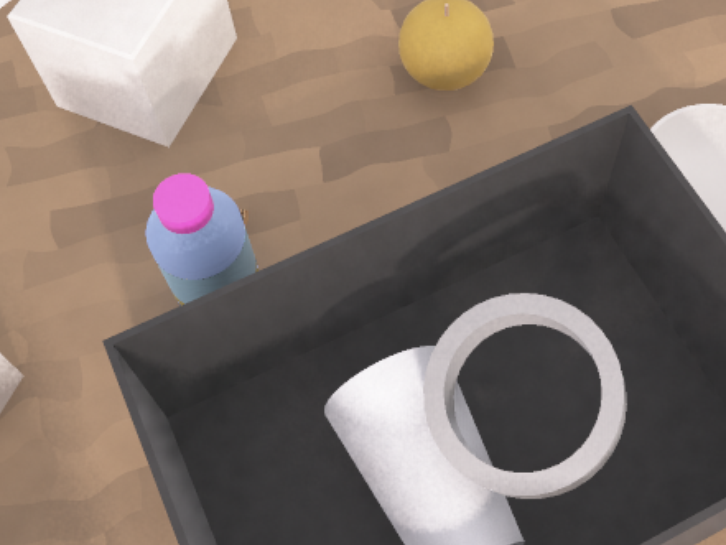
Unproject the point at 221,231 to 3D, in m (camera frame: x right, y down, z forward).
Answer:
(-0.077, -0.023, 0.562)

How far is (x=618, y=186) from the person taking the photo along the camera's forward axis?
59.9 centimetres

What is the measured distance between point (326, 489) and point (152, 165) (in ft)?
0.816

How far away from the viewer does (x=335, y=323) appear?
1.979ft

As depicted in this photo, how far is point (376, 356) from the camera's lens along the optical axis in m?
0.617

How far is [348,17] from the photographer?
2.399 ft

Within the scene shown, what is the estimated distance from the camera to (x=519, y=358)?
0.611 meters

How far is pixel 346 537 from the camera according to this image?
57.4 centimetres

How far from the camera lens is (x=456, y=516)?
51.0 cm

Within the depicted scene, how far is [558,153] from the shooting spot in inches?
21.50

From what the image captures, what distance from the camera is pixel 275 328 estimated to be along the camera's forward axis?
0.572 meters

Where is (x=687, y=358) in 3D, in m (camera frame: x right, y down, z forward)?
(0.192, 0.050, 0.605)

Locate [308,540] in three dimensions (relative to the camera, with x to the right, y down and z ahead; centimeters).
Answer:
(-2.9, 14.6, 57.4)
